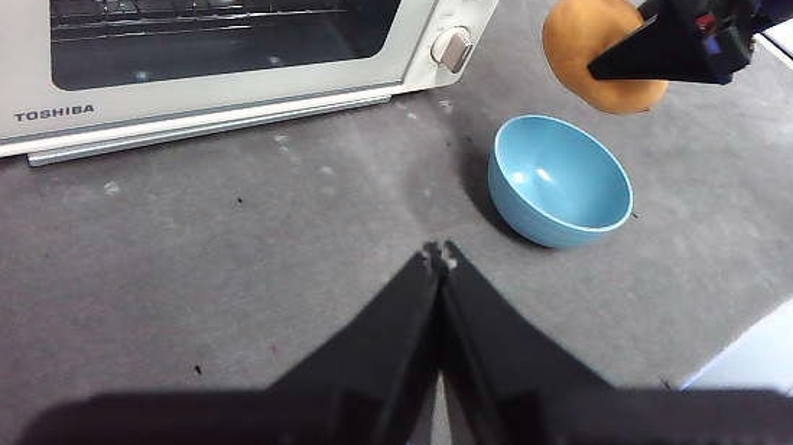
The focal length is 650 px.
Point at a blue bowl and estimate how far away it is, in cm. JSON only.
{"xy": [561, 188], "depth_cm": 55.7}
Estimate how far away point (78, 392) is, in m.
0.34
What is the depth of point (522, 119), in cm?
54.3
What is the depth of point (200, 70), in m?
0.42
